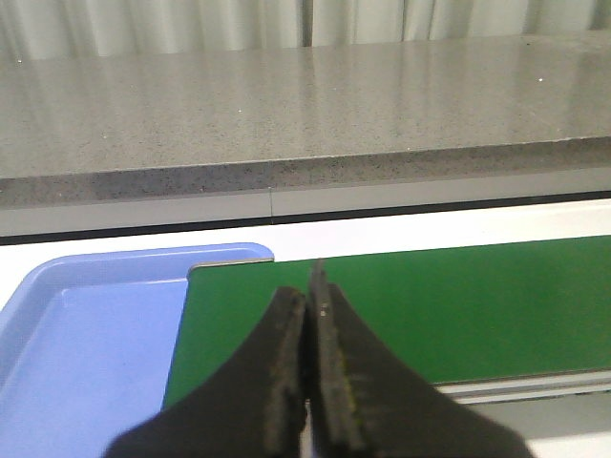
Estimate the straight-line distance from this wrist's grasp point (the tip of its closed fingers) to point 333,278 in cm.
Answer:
29.8

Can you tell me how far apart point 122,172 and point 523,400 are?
1.530 feet

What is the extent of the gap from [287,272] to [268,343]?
0.340 m

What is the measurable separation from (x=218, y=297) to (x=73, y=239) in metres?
0.299

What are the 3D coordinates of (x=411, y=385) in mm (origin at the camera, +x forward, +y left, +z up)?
(68, -15, -25)

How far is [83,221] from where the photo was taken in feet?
1.927

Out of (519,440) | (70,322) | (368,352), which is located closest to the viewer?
(519,440)

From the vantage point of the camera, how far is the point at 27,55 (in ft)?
3.504

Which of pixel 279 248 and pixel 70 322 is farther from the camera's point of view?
pixel 279 248

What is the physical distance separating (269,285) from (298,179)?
0.685 ft

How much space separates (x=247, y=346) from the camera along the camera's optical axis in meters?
0.082

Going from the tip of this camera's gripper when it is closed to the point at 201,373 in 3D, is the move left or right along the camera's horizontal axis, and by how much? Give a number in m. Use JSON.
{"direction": "left", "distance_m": 0.073}

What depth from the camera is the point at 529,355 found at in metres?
0.333

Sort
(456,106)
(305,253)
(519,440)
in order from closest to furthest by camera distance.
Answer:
(519,440)
(305,253)
(456,106)

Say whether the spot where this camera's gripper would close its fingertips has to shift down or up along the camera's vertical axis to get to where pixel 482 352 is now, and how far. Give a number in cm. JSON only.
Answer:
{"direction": "down", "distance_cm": 6.8}

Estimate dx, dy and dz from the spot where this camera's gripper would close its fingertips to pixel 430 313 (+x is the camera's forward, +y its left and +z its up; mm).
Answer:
(255, -98, -48)

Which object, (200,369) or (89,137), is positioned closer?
(200,369)

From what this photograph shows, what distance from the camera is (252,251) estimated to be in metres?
0.504

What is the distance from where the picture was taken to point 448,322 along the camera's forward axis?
0.362 m

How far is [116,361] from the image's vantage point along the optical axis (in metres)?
0.424

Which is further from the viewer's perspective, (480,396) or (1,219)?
(1,219)

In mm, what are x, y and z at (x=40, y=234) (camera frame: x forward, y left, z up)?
(591, 330, -30)

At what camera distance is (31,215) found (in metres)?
0.575

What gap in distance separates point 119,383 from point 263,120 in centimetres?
41.0

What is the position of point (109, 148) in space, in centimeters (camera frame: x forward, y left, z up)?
(61.4, 25.5, 8.0)

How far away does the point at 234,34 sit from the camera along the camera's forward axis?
1.082 m

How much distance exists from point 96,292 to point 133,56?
73.9cm
